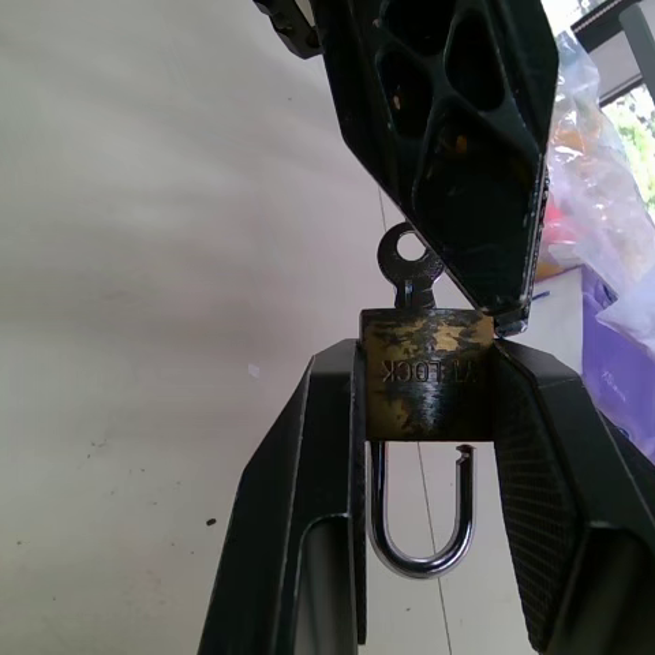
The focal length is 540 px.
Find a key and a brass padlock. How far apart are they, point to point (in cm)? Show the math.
Key: pixel (411, 266), depth ≈ 10.1 cm
Brass padlock: pixel (425, 389), depth ≈ 9.2 cm
Offset across the image ≈ 2.2 cm
Depth offset = 10.1 - 9.2 = 0.9 cm
Straight-line distance = √(offset across the image² + depth offset²) = √(2.2² + 0.9²) = 2.4 cm
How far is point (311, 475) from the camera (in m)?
0.064
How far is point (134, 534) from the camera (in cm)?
17.2
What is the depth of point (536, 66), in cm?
7.1
